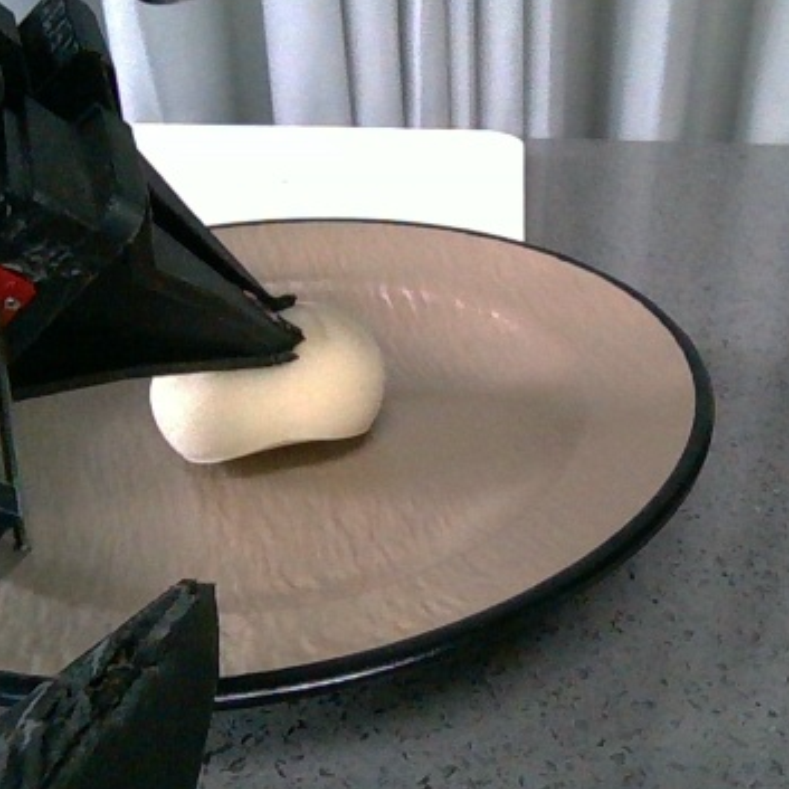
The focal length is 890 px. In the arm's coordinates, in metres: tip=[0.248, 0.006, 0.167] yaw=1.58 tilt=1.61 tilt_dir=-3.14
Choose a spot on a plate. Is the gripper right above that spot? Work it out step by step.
Plate: pixel (539, 436)
Spot straight below the gripper: below the image
Gap right in the image ~ 0.005 m
Gap up in the image ~ 0.134 m
Image right, in the arm's axes = (cos(yaw), sin(yaw)) = (cos(1.58), sin(1.58)) = (-0.009, 1.000)
Image up, in the arm's axes = (-sin(yaw), cos(yaw)) = (-1.000, -0.009)
Move = gap right * image right + gap up * image up = 0.005 * (-0.009, 1.000) + 0.134 * (-1.000, -0.009) = (-0.134, 0.004) m
New position = tip + move = (0.248, 0.006) + (-0.134, 0.004) = (0.114, 0.010) m
Length of the move = sqrt((-0.134)**2 + 0.004**2) = 0.134 m
Lined up (within 0.02 m)? 0.134 >= 0.02, so no
